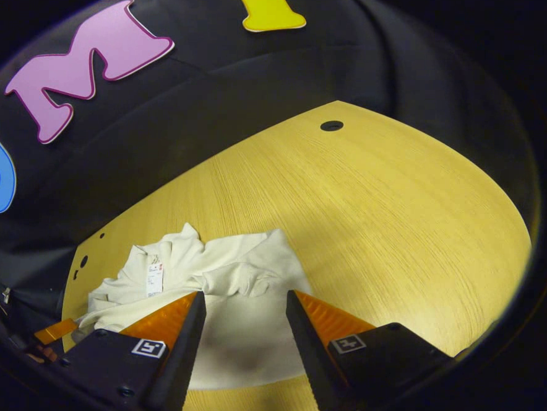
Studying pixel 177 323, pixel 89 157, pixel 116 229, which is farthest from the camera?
pixel 116 229

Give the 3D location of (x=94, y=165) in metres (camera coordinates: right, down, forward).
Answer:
(-0.426, -0.116, 0.327)

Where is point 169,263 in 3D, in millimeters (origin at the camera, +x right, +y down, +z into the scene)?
(-163, 106, 275)

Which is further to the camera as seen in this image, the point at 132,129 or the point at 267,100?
the point at 267,100

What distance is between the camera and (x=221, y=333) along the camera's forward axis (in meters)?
0.17

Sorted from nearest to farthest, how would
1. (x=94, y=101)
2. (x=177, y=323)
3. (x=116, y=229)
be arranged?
1. (x=177, y=323)
2. (x=94, y=101)
3. (x=116, y=229)

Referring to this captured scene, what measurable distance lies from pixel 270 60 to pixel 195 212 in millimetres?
436

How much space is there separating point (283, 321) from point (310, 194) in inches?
8.11

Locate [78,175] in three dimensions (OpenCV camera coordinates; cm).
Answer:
(-48.2, -9.2, 31.0)

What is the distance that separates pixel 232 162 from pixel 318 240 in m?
0.30

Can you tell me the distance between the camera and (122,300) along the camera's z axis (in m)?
0.24

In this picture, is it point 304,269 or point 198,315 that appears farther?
point 304,269

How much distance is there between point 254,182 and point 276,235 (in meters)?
0.16

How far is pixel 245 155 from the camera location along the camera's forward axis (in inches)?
17.87

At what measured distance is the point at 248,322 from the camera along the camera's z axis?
0.18 m

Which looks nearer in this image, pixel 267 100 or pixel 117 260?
pixel 117 260

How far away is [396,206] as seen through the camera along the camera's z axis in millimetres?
235

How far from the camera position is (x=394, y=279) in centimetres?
17.3

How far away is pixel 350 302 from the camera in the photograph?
17.5cm

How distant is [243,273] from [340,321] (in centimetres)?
15.5

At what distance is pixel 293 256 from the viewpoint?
221 mm

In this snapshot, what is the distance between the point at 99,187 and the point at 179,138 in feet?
0.89

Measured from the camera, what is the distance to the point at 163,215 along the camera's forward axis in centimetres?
40.2
